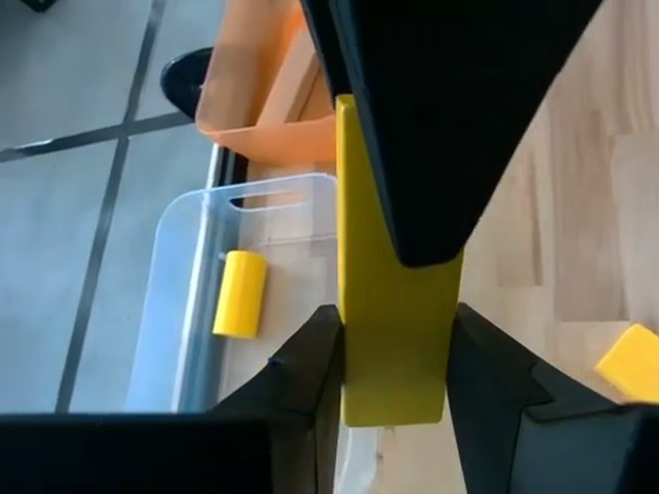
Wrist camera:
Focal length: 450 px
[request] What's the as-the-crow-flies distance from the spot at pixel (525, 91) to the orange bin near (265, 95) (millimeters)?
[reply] 379 millimeters
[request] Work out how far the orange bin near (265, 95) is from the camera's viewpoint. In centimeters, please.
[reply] 40.6 centimeters
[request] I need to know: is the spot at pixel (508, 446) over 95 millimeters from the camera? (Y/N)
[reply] N
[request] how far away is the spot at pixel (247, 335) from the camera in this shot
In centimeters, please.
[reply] 32.6 centimeters
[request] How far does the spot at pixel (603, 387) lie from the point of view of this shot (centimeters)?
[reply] 23.4 centimeters
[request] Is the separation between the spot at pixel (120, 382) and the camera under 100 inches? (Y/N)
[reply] Y
